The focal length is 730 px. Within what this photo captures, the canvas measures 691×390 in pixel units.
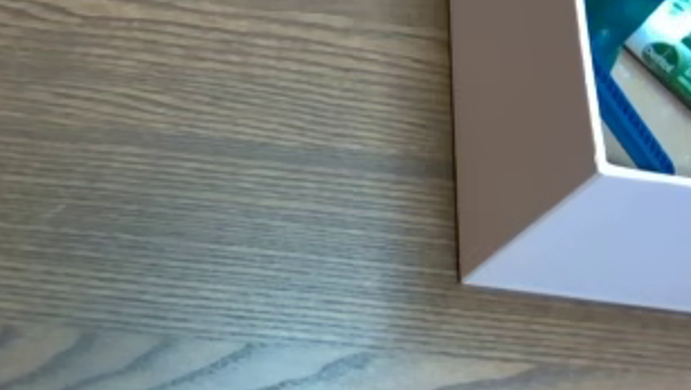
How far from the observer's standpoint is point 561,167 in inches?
9.74

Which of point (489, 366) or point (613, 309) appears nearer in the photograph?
point (489, 366)

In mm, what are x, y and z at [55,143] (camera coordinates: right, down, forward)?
(-123, -23, 297)

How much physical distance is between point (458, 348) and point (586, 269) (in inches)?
2.23

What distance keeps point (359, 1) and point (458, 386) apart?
0.189m

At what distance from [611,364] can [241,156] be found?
176 millimetres

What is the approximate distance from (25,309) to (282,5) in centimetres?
18.8

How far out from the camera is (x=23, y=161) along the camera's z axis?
0.289 meters

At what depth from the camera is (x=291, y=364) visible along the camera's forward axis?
0.283m

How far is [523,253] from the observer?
284mm

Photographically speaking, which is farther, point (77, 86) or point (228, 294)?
point (77, 86)

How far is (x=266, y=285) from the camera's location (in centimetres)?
29.5

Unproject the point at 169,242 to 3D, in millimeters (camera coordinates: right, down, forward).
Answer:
(-72, 19, 291)

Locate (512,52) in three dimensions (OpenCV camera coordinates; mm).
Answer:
(60, -52, 294)

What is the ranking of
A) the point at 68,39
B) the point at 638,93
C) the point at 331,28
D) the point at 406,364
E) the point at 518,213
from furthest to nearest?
the point at 638,93
the point at 331,28
the point at 68,39
the point at 406,364
the point at 518,213

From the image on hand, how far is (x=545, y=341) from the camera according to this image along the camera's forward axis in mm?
317

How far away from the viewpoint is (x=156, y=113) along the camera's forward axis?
315 mm

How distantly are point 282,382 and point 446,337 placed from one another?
0.071 m

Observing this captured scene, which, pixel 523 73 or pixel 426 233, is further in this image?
pixel 426 233

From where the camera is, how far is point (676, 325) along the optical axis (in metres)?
0.336

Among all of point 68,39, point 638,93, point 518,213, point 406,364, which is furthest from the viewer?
point 638,93

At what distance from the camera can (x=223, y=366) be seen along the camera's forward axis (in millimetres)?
275

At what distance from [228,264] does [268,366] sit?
0.044m
